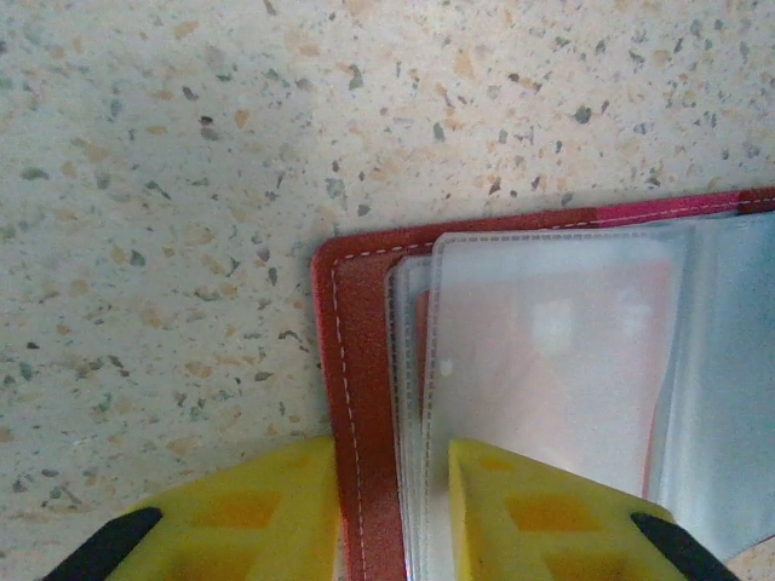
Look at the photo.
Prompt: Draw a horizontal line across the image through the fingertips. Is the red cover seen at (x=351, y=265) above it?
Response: Yes

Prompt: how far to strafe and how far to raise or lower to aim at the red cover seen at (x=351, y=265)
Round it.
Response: Left 0.01 metres and up 0.04 metres

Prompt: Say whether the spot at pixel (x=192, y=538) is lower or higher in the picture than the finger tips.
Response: Lower

